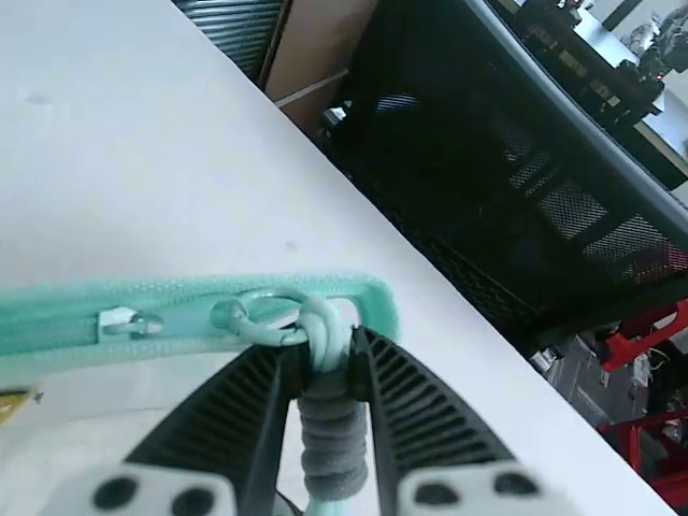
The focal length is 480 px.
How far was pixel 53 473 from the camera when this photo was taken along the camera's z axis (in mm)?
246

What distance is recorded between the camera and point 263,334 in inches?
4.81

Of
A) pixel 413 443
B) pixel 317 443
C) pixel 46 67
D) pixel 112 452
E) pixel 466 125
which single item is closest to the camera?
pixel 413 443

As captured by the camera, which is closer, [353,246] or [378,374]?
[378,374]

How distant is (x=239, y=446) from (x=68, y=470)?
8.61 inches

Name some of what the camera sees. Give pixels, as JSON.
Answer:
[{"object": "dark mesh panel", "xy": [505, 183]}, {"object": "metal slider", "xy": [127, 320]}, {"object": "knotted pull cord", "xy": [325, 371]}]

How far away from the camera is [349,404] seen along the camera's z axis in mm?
129

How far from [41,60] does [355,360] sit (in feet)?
1.32

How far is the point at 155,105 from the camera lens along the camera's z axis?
1.365ft

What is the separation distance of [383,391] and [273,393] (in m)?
0.02

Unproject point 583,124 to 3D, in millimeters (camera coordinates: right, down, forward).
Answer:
(192, -113, 407)

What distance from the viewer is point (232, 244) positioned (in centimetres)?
37.8

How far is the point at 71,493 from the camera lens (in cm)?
7.2

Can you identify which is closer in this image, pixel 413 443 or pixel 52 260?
pixel 413 443

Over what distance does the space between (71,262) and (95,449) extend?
118 mm

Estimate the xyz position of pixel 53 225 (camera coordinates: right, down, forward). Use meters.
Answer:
(-0.196, -0.022, 0.317)

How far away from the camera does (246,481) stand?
81mm

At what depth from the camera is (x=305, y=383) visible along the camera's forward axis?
0.13 meters
